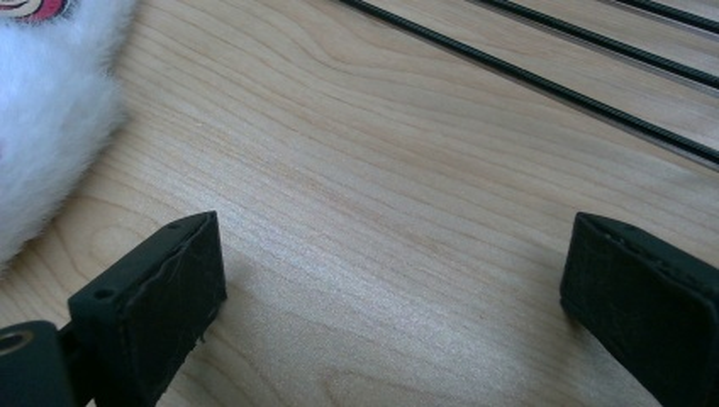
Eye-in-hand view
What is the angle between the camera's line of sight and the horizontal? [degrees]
Approximately 64 deg
